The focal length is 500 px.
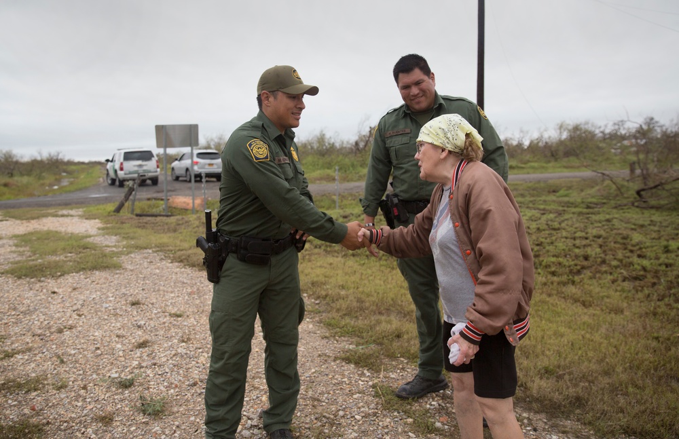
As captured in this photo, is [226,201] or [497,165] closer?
[226,201]

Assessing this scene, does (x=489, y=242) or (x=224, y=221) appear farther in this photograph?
(x=224, y=221)

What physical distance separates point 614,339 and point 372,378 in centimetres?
220

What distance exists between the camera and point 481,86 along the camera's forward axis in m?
9.45

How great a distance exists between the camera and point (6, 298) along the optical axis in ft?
19.2

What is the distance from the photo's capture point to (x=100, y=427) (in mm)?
3133

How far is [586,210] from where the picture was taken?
10305 millimetres

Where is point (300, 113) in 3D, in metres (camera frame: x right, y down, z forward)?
(-0.24, -0.64, 3.01)

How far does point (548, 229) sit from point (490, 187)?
22.1 feet

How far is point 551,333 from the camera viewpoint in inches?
176

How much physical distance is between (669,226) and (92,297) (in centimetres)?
879

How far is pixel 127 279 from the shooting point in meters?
6.84

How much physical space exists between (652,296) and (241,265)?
4.85 m

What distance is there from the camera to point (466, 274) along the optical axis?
2.28m

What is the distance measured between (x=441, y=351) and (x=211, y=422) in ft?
5.49

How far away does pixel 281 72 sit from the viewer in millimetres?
2850

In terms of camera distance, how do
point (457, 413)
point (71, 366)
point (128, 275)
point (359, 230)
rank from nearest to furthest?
point (457, 413)
point (359, 230)
point (71, 366)
point (128, 275)

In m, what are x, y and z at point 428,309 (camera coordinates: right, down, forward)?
(0.63, 0.64, 3.54)

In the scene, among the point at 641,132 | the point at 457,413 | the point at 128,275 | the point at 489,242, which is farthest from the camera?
the point at 641,132

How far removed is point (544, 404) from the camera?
3363mm

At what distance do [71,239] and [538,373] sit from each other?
9190 millimetres

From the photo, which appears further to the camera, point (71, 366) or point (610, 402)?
point (71, 366)

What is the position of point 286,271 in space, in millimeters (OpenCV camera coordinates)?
(-313, 307, 2957)
